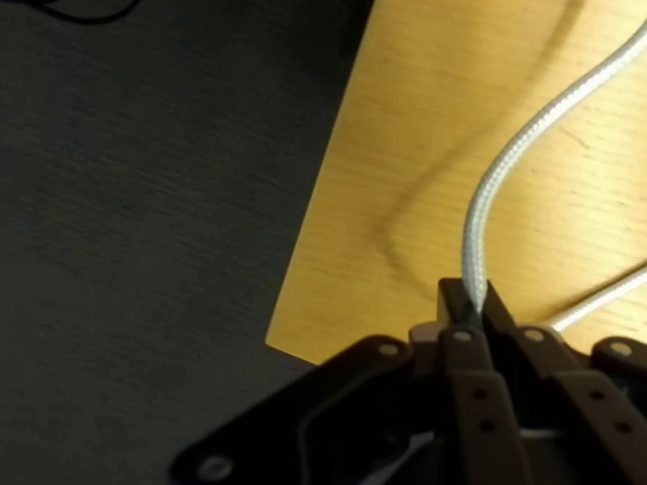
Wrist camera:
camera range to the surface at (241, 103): 122.3cm
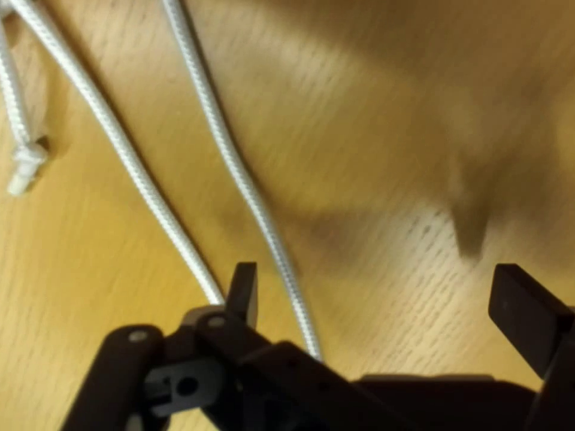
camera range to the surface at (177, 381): 11.1cm
